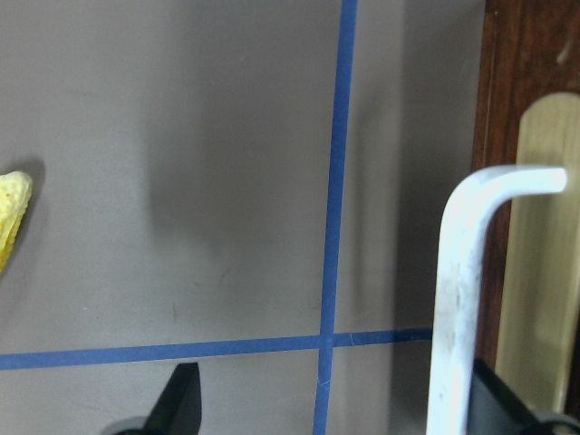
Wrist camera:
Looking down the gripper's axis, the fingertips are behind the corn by 6.5 centimetres.
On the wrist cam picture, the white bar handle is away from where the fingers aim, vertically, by 6.5 centimetres up.
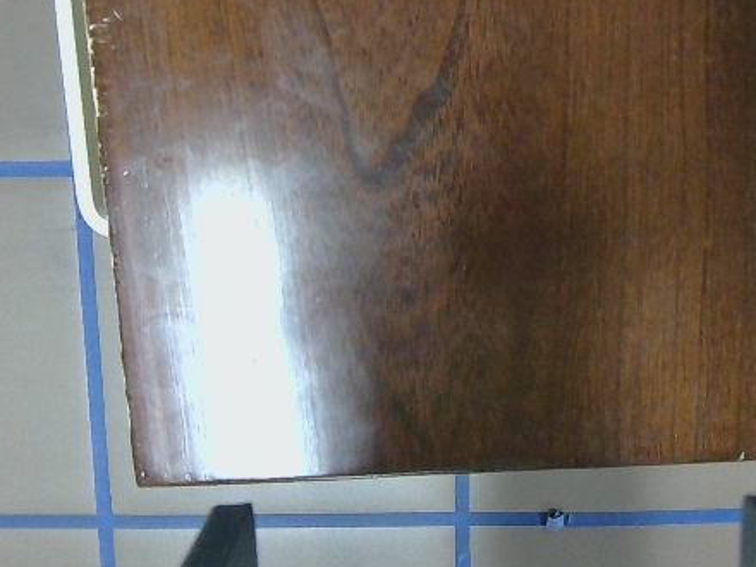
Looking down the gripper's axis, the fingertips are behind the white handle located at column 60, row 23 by 33.5 centimetres.
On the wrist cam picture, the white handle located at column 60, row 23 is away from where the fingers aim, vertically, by 14.6 centimetres up.
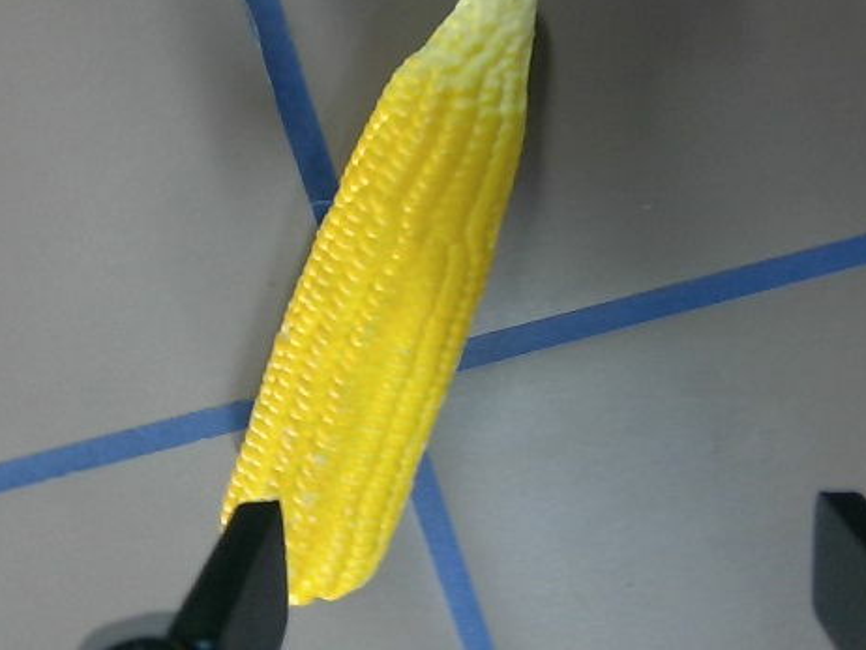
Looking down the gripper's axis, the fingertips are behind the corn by 6.3 centimetres.
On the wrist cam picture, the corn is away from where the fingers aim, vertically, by 2.0 centimetres up.
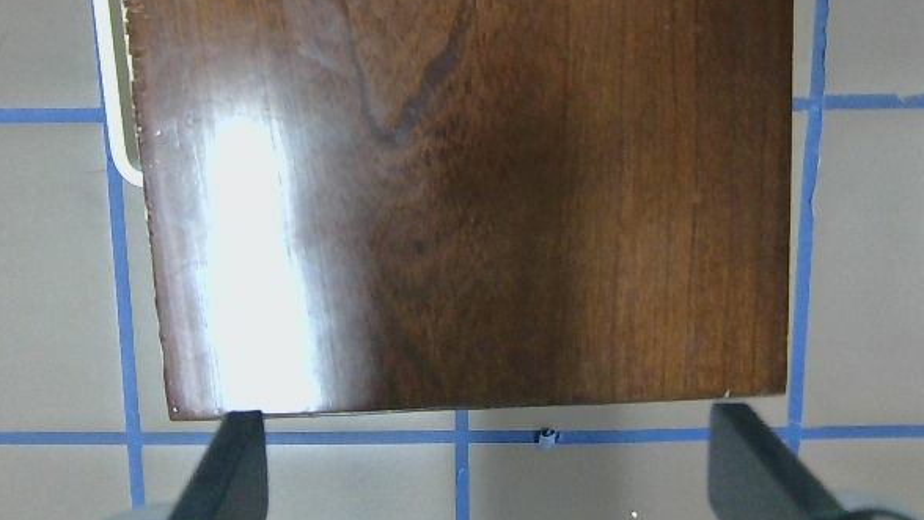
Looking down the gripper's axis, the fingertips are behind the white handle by 32.9 centimetres.
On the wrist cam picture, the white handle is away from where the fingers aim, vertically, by 8.2 centimetres up.
